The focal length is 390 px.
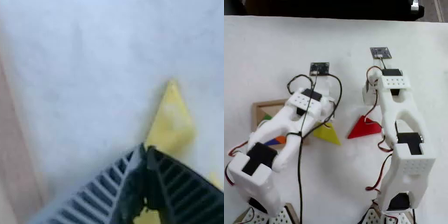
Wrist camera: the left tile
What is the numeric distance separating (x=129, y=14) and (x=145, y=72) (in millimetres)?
18

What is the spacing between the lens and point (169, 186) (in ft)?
0.343

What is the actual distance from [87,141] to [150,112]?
22 mm

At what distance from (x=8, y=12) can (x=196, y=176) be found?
7.0 centimetres

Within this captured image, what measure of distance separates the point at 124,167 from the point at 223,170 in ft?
0.113

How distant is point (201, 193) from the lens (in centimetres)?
10.1

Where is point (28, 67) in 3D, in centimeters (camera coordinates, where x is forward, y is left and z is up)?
(11.9, 2.4, 1.3)

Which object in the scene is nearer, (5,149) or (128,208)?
(128,208)

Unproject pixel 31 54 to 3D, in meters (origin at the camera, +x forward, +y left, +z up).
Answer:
(0.118, 0.023, 0.017)

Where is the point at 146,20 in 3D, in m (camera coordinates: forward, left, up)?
(0.112, -0.010, 0.027)

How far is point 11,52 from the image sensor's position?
4.63 inches

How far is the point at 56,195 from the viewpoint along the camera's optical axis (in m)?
0.131

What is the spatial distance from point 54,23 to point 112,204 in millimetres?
53

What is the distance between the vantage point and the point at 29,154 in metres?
0.126

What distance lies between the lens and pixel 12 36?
116 millimetres

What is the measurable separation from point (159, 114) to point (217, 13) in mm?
35

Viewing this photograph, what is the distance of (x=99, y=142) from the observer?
0.124 metres

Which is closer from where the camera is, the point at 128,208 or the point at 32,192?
the point at 128,208

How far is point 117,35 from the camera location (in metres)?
0.114

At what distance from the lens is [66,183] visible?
12.9 centimetres
